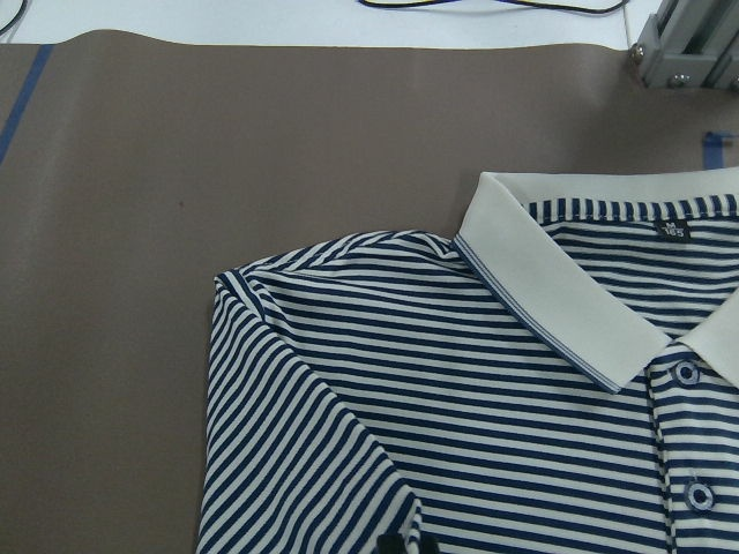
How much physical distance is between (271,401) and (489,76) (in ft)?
0.72

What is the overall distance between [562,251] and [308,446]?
14.6 cm

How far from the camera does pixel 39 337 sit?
26.8 cm

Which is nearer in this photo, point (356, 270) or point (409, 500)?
point (409, 500)

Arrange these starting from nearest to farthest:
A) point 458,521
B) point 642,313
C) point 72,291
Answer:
point 458,521 → point 642,313 → point 72,291

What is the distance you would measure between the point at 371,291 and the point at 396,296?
1.3cm

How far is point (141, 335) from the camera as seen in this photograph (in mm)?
265

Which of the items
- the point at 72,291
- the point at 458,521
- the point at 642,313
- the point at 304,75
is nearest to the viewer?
the point at 458,521

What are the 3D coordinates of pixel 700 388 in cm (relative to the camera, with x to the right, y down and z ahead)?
(14.3, 4.7, 23.2)

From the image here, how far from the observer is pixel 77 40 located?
0.35 metres

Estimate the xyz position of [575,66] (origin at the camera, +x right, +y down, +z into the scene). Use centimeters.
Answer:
(11.8, -12.3, 30.8)

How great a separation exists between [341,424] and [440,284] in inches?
3.36

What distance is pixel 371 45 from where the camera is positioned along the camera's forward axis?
1.567 ft

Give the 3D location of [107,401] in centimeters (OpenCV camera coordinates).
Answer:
(-12.3, 5.7, 25.2)

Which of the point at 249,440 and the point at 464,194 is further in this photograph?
the point at 464,194

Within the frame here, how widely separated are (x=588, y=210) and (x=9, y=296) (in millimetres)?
298

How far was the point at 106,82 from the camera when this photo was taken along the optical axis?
1.094ft

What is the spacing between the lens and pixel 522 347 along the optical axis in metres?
0.25

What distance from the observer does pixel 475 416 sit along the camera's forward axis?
0.773ft

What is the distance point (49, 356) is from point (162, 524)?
10.3 cm

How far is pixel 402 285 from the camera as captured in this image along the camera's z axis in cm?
26.2

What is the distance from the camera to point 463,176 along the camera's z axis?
28.8 centimetres

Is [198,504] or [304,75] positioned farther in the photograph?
[304,75]
